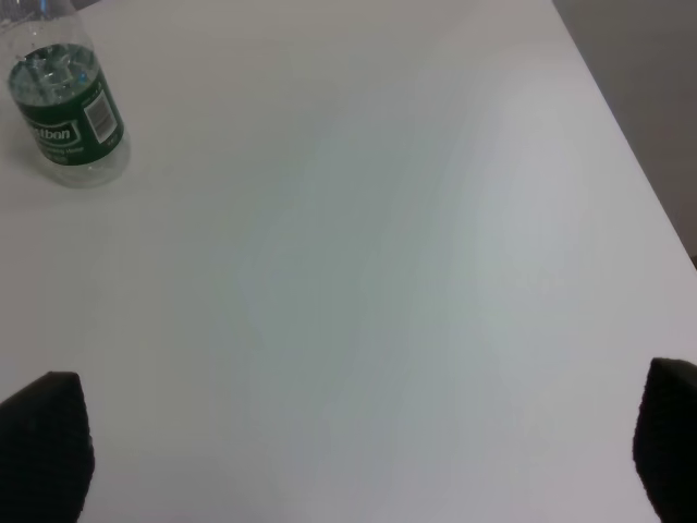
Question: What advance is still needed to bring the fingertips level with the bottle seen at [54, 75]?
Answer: 31.2 cm.

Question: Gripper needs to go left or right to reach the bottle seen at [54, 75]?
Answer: Left.

